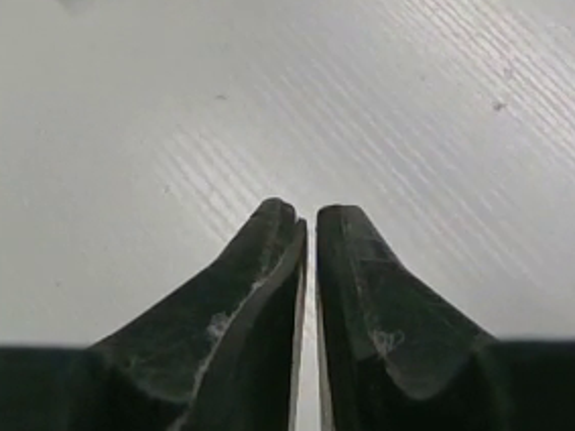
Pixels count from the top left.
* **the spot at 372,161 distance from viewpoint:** 0.312 m.
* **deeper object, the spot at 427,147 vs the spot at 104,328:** The spot at 104,328.
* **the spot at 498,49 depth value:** 0.293 m.
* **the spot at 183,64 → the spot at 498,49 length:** 0.136 m.
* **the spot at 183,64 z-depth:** 0.346 m.
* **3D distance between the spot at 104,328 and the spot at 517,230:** 0.182 m.
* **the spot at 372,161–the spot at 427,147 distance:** 0.022 m.
